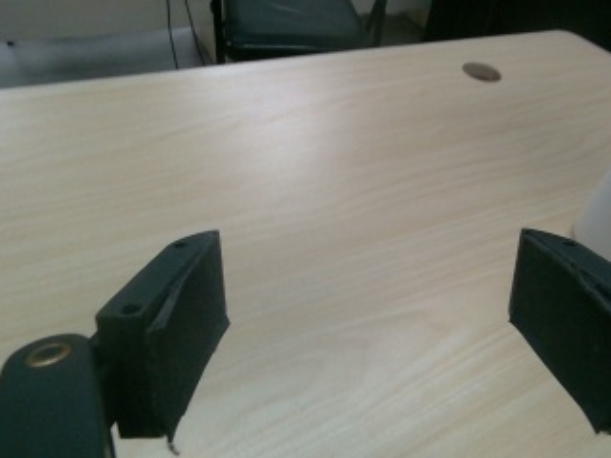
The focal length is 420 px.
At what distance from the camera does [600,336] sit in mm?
68

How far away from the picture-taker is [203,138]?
1.207 feet

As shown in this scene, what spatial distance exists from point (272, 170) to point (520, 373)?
0.762 feet

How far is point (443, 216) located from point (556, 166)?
152 millimetres

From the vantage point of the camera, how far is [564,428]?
221mm

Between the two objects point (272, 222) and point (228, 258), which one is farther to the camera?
point (272, 222)

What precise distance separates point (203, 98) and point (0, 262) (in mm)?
225

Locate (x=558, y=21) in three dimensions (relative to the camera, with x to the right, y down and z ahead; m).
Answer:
(0.858, -0.703, 1.348)

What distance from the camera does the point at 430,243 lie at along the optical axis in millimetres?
305

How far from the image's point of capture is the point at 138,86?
1.362ft

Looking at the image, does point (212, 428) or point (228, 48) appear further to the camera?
point (228, 48)

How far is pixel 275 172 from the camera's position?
1.130 feet

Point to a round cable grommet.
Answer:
[480, 73]

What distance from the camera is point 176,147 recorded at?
35.7 centimetres

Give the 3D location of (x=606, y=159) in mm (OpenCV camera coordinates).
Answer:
(304, -71, 399)

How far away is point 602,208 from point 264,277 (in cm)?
24.2

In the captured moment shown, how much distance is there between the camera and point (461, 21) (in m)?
1.527

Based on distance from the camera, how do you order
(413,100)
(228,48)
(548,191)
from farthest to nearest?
1. (228,48)
2. (413,100)
3. (548,191)
